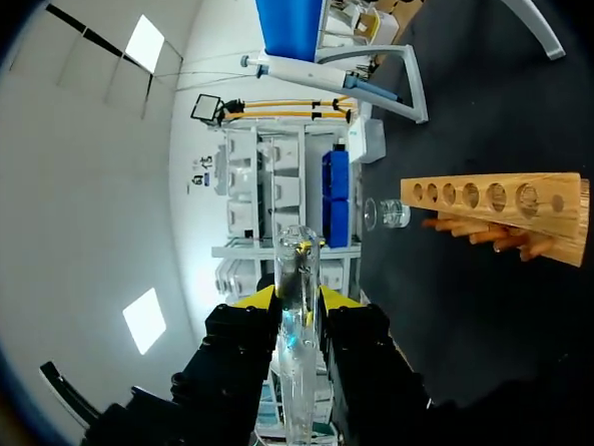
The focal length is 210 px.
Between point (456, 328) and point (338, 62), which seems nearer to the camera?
point (456, 328)

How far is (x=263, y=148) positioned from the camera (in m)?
1.592

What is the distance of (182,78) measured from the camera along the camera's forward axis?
2100 millimetres

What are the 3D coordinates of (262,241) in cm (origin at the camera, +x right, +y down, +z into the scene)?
(-34.5, 18.3, 212.3)

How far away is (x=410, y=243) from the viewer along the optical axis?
38.6cm

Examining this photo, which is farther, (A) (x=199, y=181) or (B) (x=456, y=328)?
(A) (x=199, y=181)

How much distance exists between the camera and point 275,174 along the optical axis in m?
1.790

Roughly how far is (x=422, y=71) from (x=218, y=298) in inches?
116.44

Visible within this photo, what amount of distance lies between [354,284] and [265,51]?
2.319 metres

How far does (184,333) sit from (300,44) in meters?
3.425

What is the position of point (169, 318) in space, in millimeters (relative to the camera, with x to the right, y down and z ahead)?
(-1678, 1286, 2226)

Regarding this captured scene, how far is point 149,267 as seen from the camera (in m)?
1.967

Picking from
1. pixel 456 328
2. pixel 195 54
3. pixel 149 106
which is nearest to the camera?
pixel 456 328

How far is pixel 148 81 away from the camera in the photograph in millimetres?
1532

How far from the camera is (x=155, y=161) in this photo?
2.019 metres

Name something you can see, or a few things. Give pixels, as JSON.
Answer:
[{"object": "test tube", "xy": [300, 328]}, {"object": "glass beaker", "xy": [390, 214]}, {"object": "rack", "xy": [495, 212]}]

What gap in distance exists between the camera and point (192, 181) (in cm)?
233.9

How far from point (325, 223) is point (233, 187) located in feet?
3.399
